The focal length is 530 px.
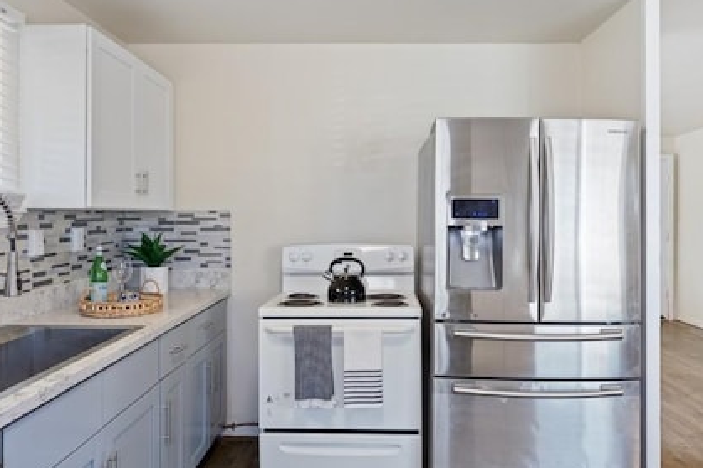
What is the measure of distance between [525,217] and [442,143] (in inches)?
19.3

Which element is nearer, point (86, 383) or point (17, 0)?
point (86, 383)

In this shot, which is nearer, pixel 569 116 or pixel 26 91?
pixel 26 91

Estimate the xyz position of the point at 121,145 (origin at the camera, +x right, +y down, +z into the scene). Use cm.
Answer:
(-110, -43, 256)

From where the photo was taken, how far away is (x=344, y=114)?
3.24 metres

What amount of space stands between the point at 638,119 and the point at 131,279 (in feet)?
9.54

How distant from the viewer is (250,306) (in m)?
3.29

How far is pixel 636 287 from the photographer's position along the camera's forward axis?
234 centimetres

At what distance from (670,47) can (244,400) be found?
3446 millimetres

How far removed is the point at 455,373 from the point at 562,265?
67 cm

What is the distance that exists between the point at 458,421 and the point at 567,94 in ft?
6.73

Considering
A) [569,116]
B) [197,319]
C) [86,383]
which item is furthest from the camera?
[569,116]

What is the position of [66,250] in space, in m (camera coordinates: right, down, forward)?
(-1.42, 0.08, 2.67)

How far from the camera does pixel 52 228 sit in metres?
2.57

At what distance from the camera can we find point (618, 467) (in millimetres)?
2362

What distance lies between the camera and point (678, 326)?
21.0 ft

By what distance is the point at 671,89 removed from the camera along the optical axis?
4.31 meters

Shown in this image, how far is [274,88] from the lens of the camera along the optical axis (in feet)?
10.7

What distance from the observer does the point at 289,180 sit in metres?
3.27

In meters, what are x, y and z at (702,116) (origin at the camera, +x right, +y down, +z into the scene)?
(3.62, -1.22, 5.42)

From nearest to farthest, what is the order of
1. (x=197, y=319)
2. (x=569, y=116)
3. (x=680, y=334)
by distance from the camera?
(x=197, y=319), (x=569, y=116), (x=680, y=334)

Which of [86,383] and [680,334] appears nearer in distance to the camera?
[86,383]

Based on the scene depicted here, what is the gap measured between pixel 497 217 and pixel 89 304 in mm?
1835
